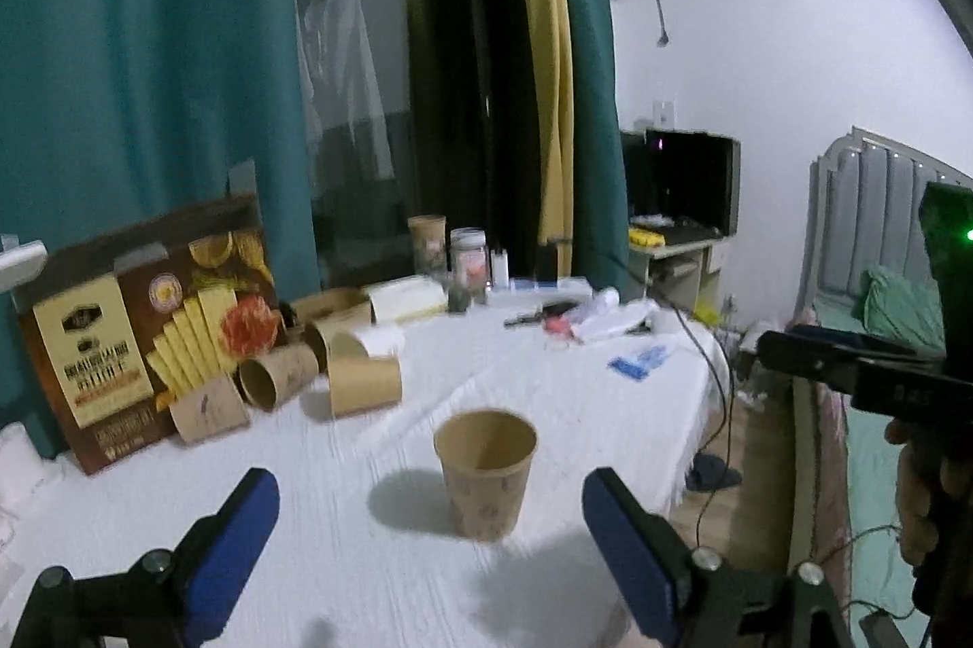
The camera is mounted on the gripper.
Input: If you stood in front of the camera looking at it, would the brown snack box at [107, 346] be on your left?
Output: no
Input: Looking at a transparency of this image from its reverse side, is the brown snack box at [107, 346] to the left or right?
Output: right
